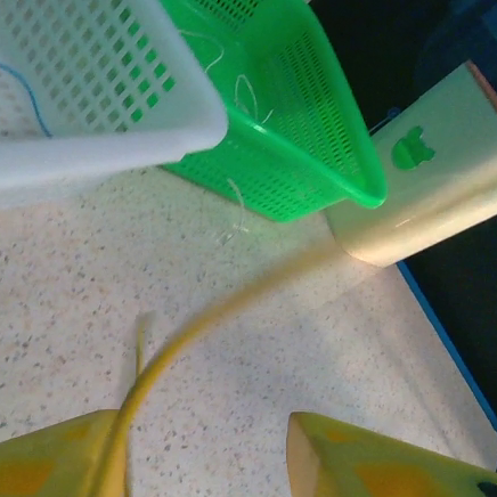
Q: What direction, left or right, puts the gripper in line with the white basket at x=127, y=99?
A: Left
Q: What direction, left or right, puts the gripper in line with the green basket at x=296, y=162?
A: Right
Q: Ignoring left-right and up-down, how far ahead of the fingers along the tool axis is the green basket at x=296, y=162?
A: 26.1cm
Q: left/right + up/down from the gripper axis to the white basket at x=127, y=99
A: Left: 5.0cm, up: 4.4cm
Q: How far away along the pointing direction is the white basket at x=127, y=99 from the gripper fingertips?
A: 22.4cm
